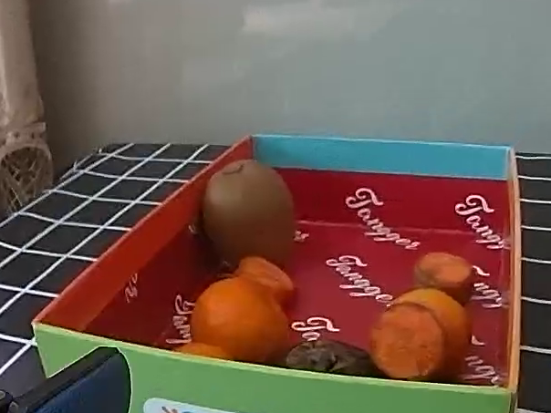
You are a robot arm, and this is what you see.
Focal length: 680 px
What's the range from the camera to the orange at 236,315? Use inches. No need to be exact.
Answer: Around 11in.
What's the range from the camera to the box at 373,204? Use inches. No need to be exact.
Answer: Around 17in.
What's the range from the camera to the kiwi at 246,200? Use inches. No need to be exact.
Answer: Around 14in.
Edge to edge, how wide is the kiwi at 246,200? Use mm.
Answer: Probably around 48mm.
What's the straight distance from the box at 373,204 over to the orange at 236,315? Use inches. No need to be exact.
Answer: ~7in
